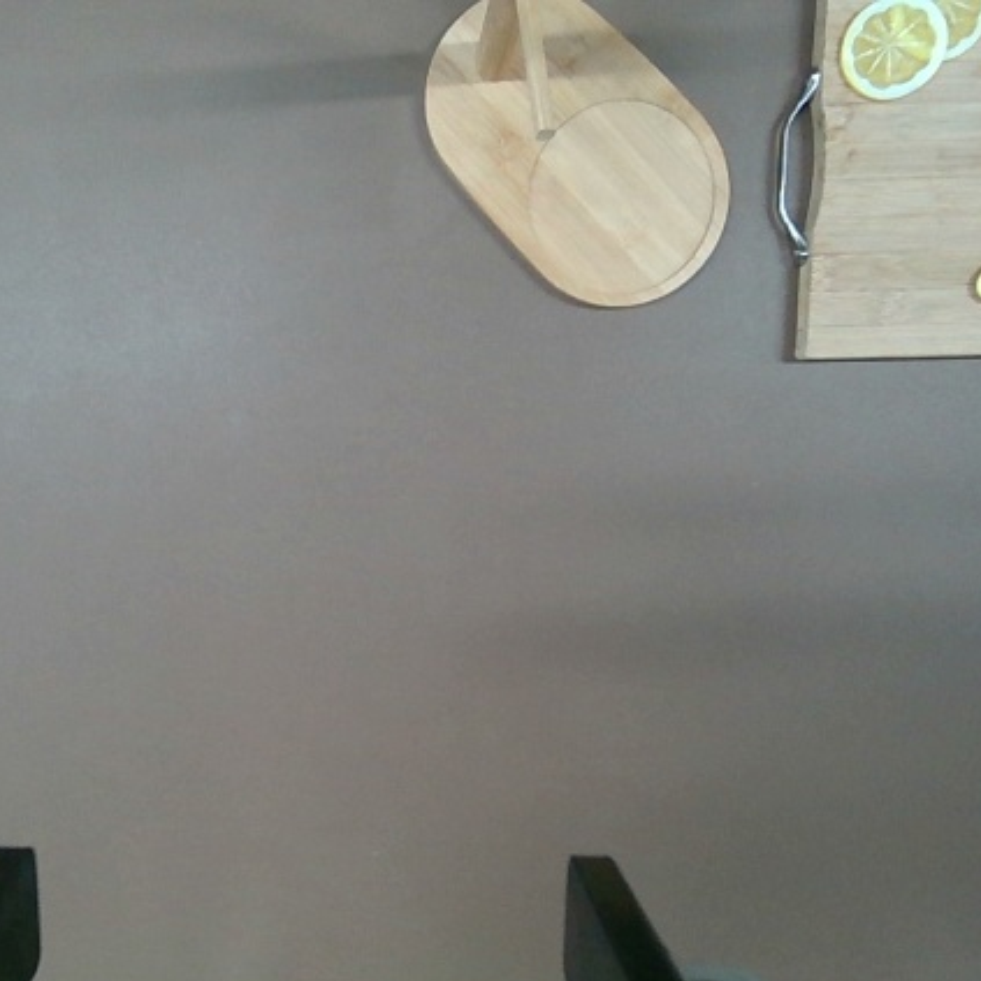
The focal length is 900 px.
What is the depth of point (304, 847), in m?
0.670
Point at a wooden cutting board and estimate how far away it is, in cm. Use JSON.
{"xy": [926, 179], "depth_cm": 55.9}
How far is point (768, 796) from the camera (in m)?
0.652
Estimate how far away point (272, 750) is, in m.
0.656
